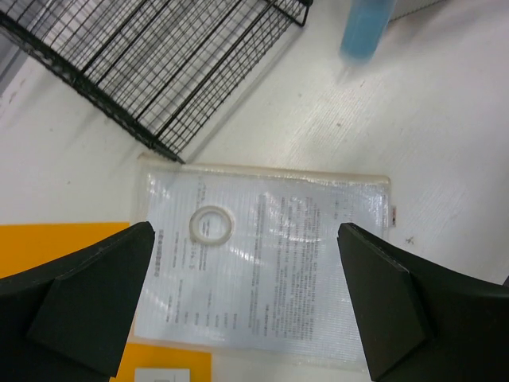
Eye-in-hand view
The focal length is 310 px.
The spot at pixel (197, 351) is 0.0 cm above the tabletop.
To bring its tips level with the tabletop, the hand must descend 24.6 cm.
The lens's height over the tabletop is 39.5 cm.
